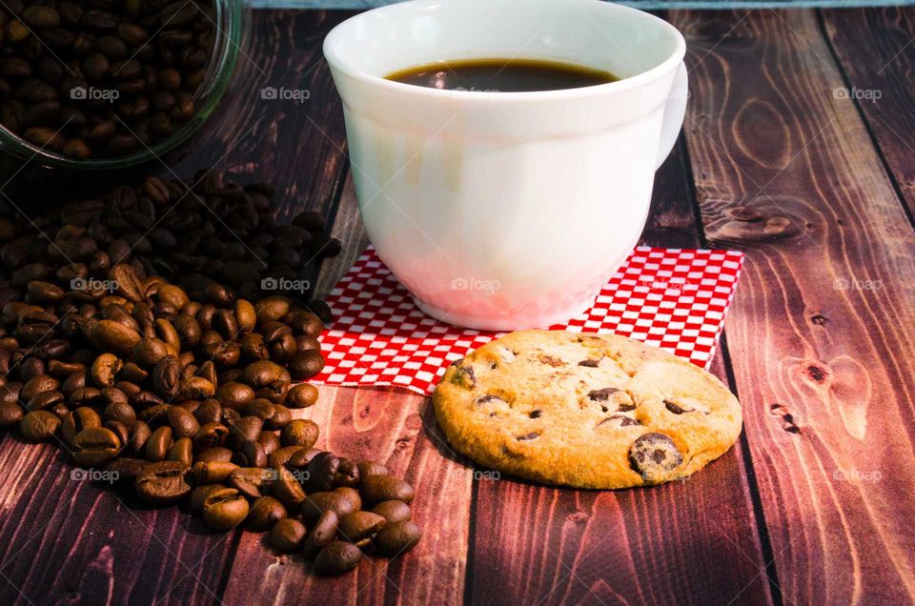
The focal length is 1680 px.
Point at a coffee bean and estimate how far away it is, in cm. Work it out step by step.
Pixel: (385, 489)
Edge pixels: (359, 488), (415, 493)
Size in the image = sqrt((415 - 359)^2 + (493 - 488)^2) = 56 px
True size ≈ 1.1 cm
Distance = focal length * true size / size in the image = 1680 * 1.1 / 56 = 33.0 cm
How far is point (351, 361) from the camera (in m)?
0.390
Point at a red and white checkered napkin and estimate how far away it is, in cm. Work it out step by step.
Pixel: (621, 308)
Edge pixels: (320, 338), (732, 292)
Size in the image = sqrt((732 - 320)^2 + (338 - 292)^2) = 415 px
True size ≈ 10.0 cm
Distance = focal length * true size / size in the image = 1680 * 10.0 / 415 = 40.5 cm
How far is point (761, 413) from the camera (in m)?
0.366
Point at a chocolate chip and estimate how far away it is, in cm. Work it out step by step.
Pixel: (654, 456)
Edge pixels: (629, 453), (682, 460)
Size in the image = sqrt((682 - 629)^2 + (460 - 453)^2) = 53 px
True size ≈ 1.1 cm
Distance = focal length * true size / size in the image = 1680 * 1.1 / 53 = 34.9 cm
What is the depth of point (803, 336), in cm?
39.6
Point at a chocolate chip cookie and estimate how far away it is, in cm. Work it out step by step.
Pixel: (584, 411)
Edge pixels: (433, 396), (742, 422)
Size in the image = sqrt((742 - 433)^2 + (422 - 396)^2) = 310 px
True size ≈ 6.5 cm
Distance = focal length * true size / size in the image = 1680 * 6.5 / 310 = 35.2 cm
